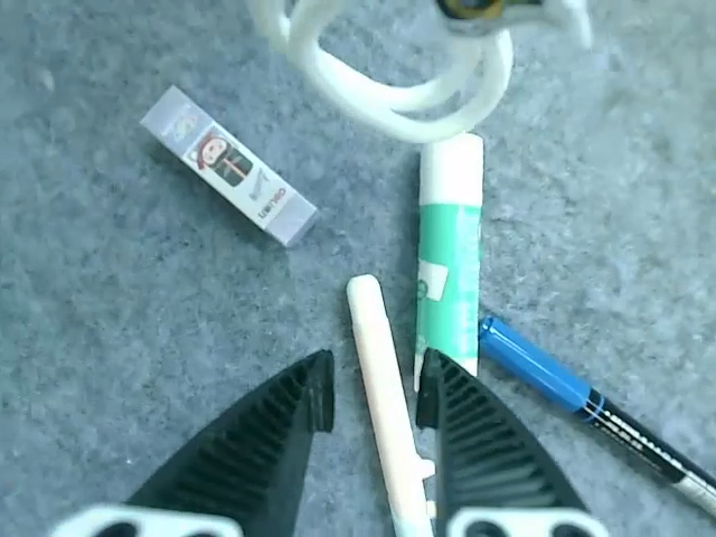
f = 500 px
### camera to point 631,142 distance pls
Looks like 17.4 centimeters.

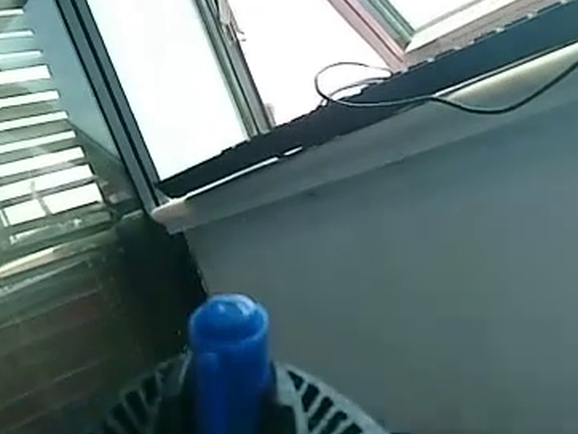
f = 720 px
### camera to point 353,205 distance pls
Looks like 59.5 centimeters.

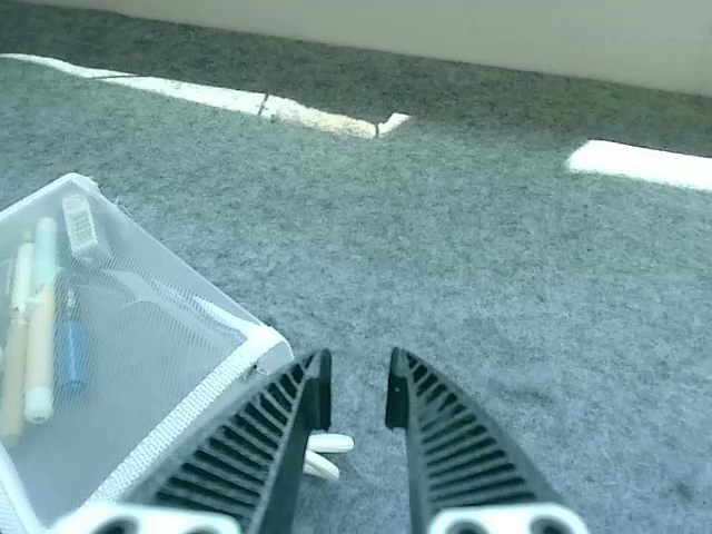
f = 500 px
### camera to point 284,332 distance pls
Looks like 27.9 centimeters.

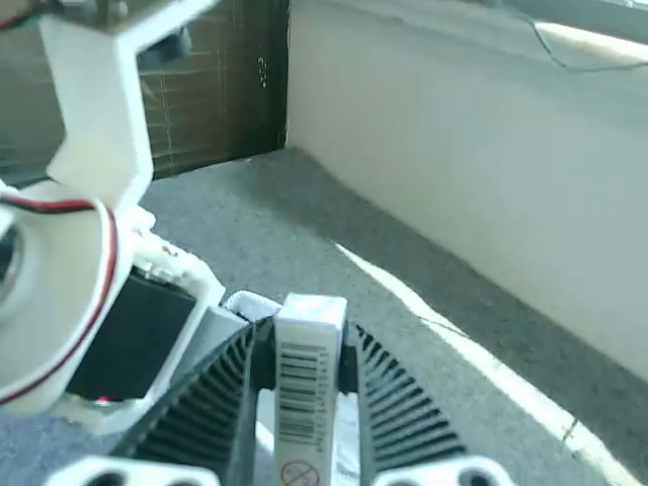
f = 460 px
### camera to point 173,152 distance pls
Looks like 71.1 centimeters.

